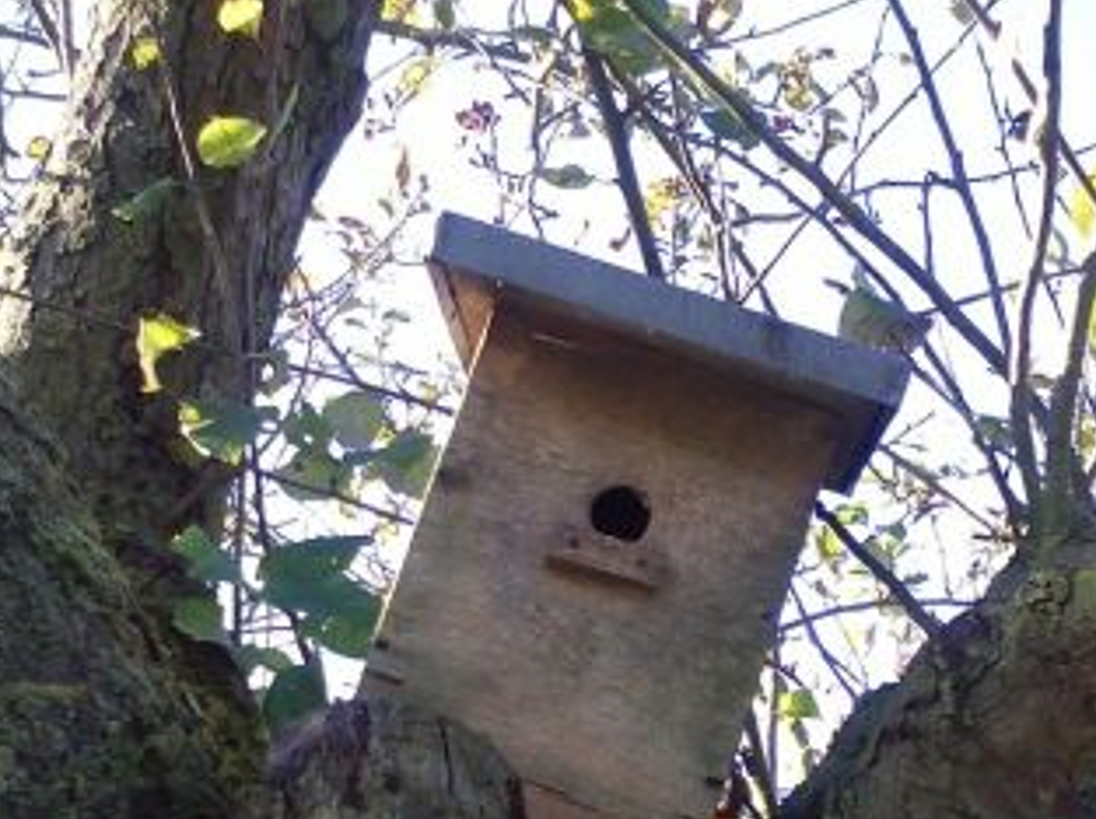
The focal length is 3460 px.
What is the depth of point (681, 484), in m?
1.557
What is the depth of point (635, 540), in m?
1.566
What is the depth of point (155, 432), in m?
1.737
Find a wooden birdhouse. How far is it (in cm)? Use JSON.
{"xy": [618, 547], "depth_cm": 155.6}
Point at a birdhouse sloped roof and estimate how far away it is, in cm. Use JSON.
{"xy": [667, 327], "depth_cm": 150.1}
